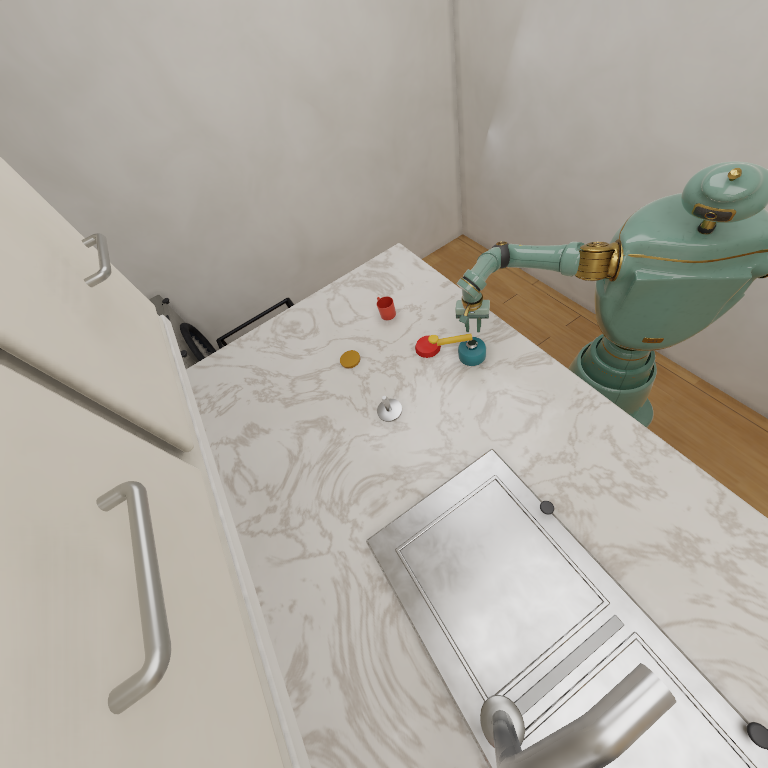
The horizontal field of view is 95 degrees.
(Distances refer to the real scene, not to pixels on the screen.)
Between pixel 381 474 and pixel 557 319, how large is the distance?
1938mm

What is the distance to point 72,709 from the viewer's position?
0.509 feet

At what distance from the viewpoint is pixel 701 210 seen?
33.25 inches

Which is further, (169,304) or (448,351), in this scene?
(169,304)

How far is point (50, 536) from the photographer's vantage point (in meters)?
0.193

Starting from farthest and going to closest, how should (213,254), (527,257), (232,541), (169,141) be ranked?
1. (213,254)
2. (169,141)
3. (527,257)
4. (232,541)

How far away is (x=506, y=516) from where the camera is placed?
95.4cm

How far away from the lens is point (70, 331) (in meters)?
0.331

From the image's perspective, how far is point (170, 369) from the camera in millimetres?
502

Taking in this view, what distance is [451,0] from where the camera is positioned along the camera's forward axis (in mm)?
1977

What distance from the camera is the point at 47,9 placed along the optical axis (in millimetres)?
1319

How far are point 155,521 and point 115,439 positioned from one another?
0.259 ft

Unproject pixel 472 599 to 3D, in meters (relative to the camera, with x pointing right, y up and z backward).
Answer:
(0.220, -0.536, -0.868)

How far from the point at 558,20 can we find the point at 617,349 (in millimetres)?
1538

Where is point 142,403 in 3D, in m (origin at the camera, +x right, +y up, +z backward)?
(-0.258, -0.021, -0.372)

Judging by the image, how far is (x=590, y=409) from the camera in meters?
1.080

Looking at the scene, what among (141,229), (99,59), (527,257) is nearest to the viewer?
(527,257)

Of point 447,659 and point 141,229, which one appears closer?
point 447,659

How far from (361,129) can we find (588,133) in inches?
50.38

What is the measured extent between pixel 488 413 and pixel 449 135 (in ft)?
7.591

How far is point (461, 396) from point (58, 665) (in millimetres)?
1129

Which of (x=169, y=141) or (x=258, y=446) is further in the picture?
(x=169, y=141)

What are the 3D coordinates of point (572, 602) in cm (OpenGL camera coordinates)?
(44.4, -51.5, -82.1)
